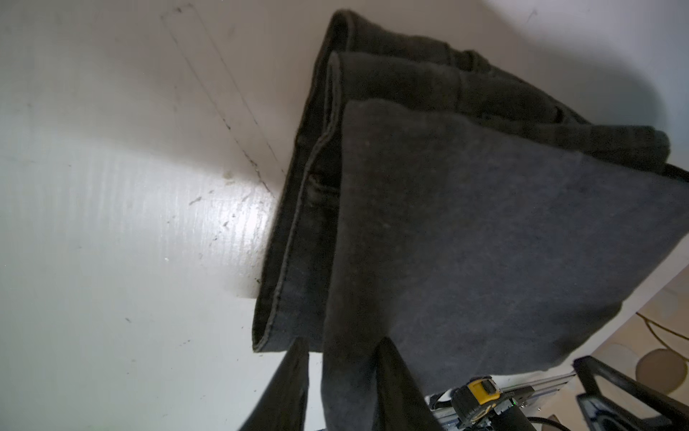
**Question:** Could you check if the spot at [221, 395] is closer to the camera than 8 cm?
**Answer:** No.

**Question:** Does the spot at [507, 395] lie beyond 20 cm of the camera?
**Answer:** Yes.

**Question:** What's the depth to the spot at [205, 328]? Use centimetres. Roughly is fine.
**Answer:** ~16 cm.

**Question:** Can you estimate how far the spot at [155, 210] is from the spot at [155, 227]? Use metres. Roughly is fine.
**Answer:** ~0.01 m.

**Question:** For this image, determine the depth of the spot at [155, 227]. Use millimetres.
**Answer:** ~115 mm.

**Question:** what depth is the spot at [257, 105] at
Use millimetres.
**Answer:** ~106 mm.

